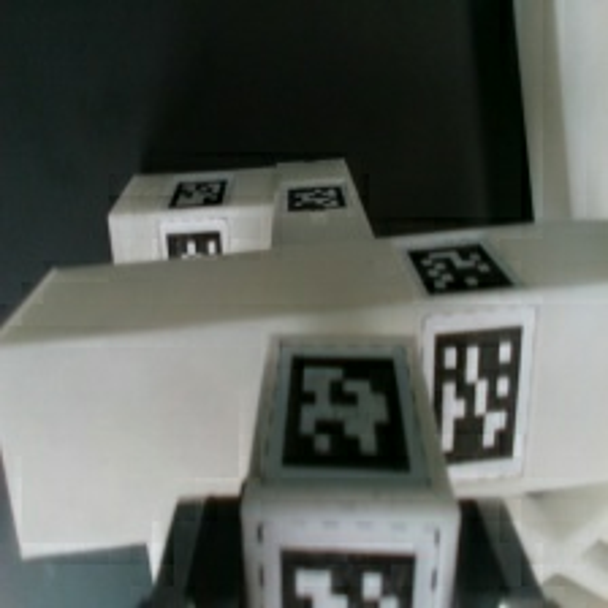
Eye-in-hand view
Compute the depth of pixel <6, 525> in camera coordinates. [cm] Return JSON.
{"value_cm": 21.6}

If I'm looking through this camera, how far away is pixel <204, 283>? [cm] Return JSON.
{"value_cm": 10.7}

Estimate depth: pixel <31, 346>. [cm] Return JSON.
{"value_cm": 9.4}

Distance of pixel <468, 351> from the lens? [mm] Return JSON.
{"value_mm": 96}

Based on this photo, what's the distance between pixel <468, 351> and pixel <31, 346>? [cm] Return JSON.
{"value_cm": 9.7}

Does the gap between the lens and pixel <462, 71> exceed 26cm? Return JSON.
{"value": false}

